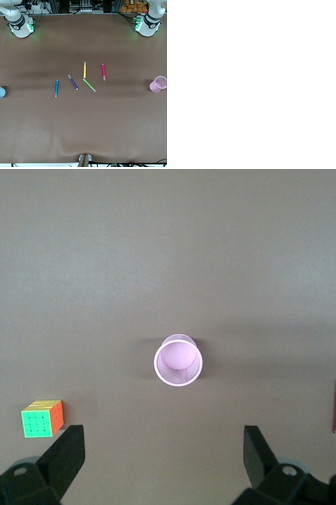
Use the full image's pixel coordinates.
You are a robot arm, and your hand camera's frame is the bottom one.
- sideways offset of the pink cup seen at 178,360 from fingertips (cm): 0.3 right
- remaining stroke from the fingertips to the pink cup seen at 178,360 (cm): 42.9
